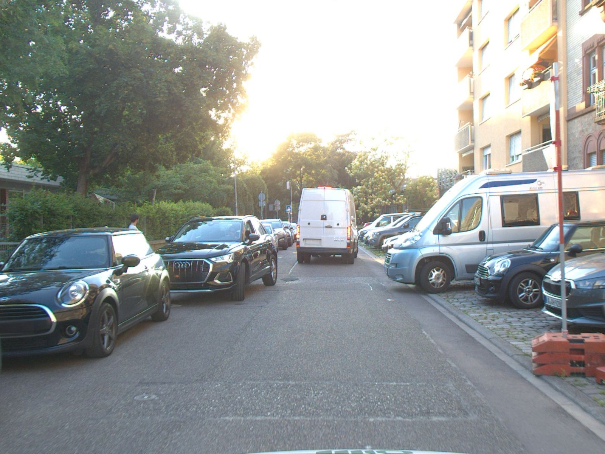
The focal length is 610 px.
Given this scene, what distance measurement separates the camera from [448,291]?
12.6 m

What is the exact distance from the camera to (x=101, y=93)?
2051cm

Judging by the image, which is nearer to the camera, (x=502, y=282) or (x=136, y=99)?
(x=502, y=282)

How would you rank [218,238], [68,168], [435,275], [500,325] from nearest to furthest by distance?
[500,325] < [218,238] < [435,275] < [68,168]

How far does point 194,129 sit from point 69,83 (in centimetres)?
627

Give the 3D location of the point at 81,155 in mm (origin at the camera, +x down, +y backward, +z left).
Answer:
(-2422, -22002, 7820)

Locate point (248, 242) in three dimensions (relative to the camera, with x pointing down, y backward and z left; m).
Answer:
(0.31, -12.39, 1.09)

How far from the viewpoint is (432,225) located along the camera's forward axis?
1295 cm

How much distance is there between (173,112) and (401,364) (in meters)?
16.0

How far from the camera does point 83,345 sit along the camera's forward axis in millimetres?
6673

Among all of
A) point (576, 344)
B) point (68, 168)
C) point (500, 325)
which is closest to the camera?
point (576, 344)

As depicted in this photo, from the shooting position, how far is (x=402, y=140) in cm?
7603

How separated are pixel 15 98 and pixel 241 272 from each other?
5.51 m

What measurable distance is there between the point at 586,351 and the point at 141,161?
20.7 metres

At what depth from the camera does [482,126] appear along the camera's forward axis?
34.4 m

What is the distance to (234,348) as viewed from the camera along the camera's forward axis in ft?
23.5

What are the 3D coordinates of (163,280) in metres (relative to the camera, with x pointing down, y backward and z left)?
(0.76, -9.32, 2.09)

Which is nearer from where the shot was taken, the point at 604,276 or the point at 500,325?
the point at 604,276

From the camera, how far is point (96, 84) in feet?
68.9

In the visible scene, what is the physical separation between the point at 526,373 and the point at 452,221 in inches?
267

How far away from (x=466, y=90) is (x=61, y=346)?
1342 inches

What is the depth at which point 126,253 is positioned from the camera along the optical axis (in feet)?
26.0

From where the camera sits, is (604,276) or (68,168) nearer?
(604,276)
